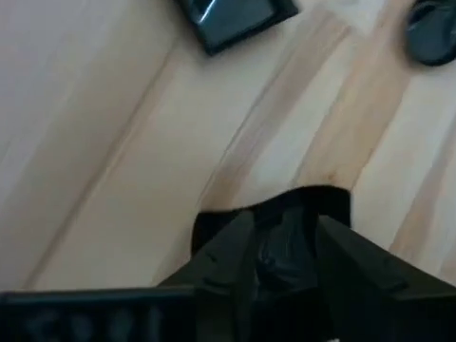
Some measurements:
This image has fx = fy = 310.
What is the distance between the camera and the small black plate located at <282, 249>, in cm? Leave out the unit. 17.8
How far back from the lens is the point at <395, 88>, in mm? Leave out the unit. 192
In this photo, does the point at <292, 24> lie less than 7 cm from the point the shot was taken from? No.
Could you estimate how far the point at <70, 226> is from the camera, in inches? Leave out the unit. 6.8
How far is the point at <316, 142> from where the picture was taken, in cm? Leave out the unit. 18.8
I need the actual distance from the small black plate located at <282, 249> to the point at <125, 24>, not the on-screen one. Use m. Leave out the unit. 0.152
